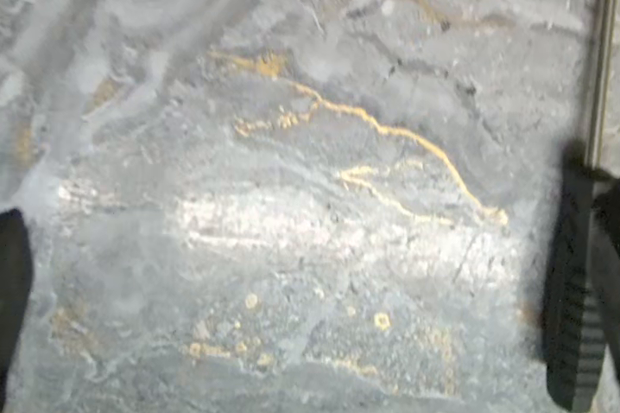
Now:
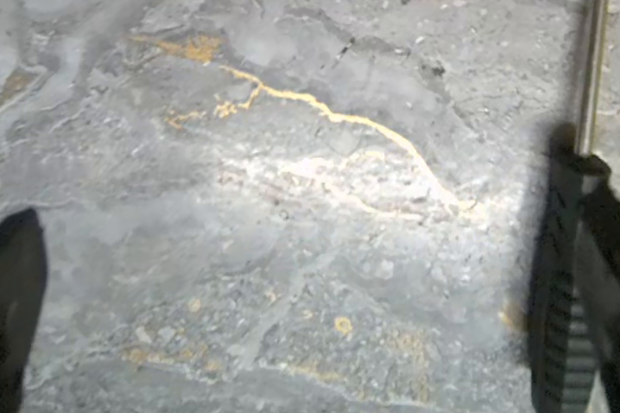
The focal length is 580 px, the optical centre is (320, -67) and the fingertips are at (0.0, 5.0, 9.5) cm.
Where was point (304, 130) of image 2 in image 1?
[355, 140]
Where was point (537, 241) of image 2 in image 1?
[551, 245]
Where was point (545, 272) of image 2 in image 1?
[558, 272]
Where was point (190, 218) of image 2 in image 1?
[251, 218]
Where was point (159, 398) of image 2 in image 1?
[213, 391]
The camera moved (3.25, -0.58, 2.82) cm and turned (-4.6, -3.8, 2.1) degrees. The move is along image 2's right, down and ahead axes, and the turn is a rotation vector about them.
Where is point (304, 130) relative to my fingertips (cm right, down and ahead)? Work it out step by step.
Same point in image 1: (355, 140)
Lens distortion: small
Corrected for the turn = (355, 140) rotated by (4.6, 3.8, -2.1) degrees = (399, 88)
Disparity in x = 399 − 304 = 95 px
Pixels from centre = 399 − 320 = 79 px
Depth = (focal length × move right − pixels from centre × move ahead) / disparity = (580 × 3.25 − 79 × 2.82) / 95 = (1885 − 222.78) / 95 = 1662.22 / 95 = 17.5 cm
Right of the camera ≈ -0.5 cm
Down from the camera ≈ 5.5 cm
Offset = (right, down, depth) − fingertips = (-0.5, 5.5, 17.5) − (0.0, 5.0, 9.5) = (-0.5, 0.5, 8.0) cm
If I closed now, would that point be between the fingertips? no
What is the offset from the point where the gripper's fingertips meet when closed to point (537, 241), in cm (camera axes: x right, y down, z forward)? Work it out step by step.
Same point in image 1: (551, 245)
Lens distortion: small
Corrected for the turn = (551, 245) rotated by (4.6, 3.8, -2.1) degrees = (597, 186)
Disparity in x = 597 − 537 = 60 px
Pixels from centre = 597 − 320 = 277 px
Depth = (focal length × move right − pixels from centre × move ahead) / disparity = (580 × 3.25 − 277 × 2.82) / 60 = (1885 − 781.14) / 60 = 1103.86 / 60 = 18.4 cm
Right of the camera ≈ 6.8 cm
Down from the camera ≈ 9.1 cm
Offset = (right, down, depth) − fingertips = (6.8, 9.1, 18.4) − (0.0, 5.0, 9.5) = (6.8, 4.1, 8.9) cm
If I closed now, would that point be between the fingertips? no
